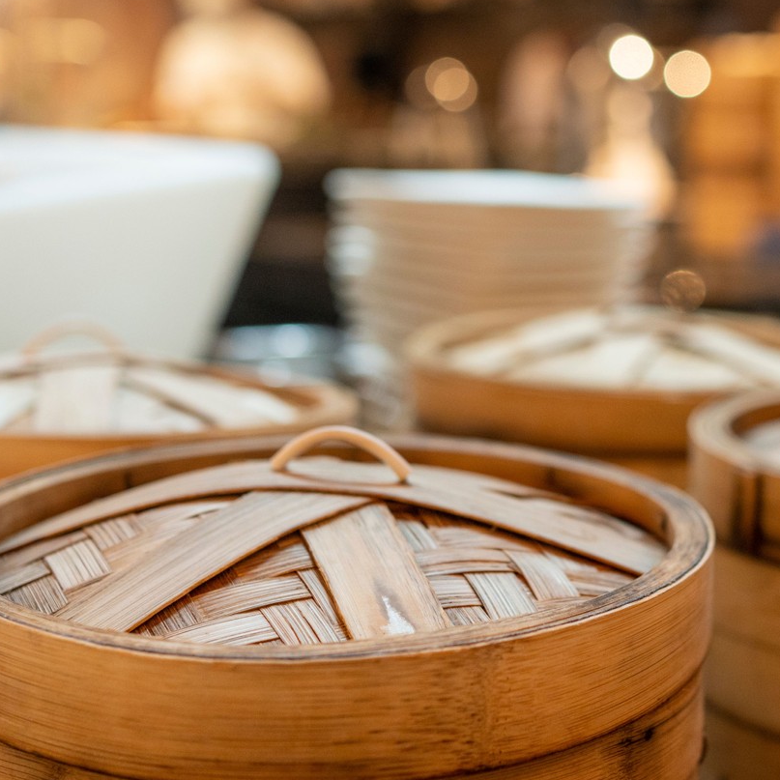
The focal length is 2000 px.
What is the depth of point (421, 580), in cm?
53.2
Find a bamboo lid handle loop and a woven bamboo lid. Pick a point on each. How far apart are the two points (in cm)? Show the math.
Bamboo lid handle loop: at (345, 438), depth ~ 58.6 cm
Woven bamboo lid: at (312, 607), depth ~ 52.4 cm
Gap in the image plane ~ 4.0 cm
Depth gap = 58.6 - 52.4 = 6.2 cm
Total distance = sqrt(gap in the image plane**2 + depth gap**2) = sqrt(4.0**2 + 6.2**2) = 7.4 cm
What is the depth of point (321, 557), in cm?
53.5
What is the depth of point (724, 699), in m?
0.672
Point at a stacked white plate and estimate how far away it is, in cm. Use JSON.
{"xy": [477, 245], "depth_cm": 114.7}
